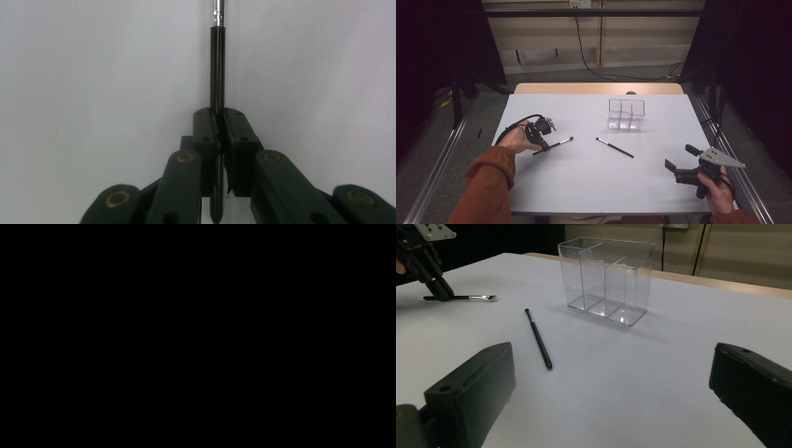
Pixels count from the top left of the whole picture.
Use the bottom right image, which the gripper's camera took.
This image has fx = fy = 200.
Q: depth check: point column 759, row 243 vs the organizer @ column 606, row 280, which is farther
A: Point column 759, row 243.
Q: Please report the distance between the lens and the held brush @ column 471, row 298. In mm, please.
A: 388 millimeters.
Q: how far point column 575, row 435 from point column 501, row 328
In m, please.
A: 0.208 meters.
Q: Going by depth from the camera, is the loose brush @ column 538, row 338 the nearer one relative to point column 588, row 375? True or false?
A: False.
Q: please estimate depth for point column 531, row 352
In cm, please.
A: 25.9 centimeters.
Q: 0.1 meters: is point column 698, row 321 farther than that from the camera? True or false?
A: True.
